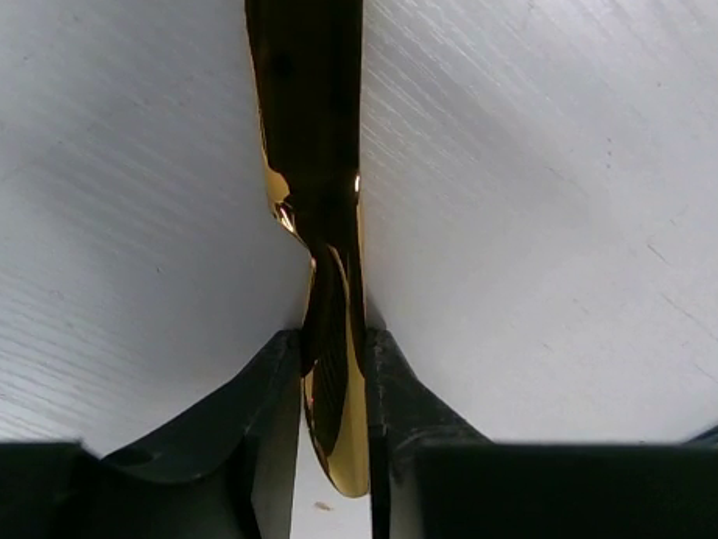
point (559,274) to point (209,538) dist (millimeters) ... 103
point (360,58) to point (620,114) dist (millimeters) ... 49
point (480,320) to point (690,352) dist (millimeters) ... 57
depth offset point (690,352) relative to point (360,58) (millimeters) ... 53
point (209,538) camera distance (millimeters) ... 53
